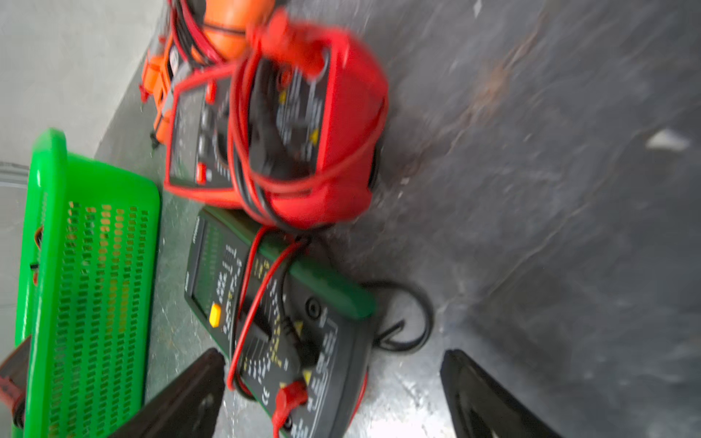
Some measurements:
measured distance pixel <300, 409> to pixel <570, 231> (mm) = 131
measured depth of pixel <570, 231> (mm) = 89
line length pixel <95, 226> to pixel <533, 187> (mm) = 355
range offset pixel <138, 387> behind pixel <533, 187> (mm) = 208
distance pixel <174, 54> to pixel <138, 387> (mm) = 356
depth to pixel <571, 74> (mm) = 91
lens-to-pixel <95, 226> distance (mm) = 247
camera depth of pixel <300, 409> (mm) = 114
